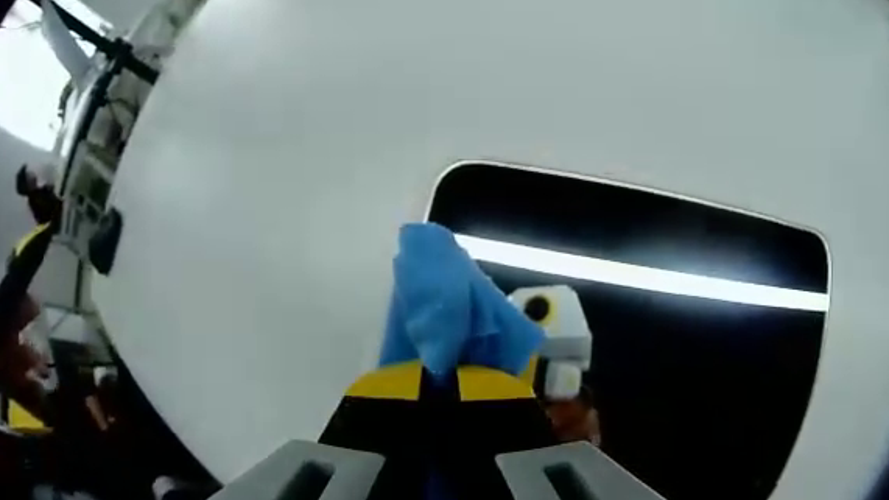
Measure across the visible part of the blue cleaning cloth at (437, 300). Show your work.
True size: about 4.6 cm
Opposite edges: (392, 294), (522, 313)
Size in the image = sqrt((522 - 392)^2 + (313 - 294)^2) = 131 px
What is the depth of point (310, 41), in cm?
23.8
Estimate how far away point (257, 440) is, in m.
0.15
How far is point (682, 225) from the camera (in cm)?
11.1
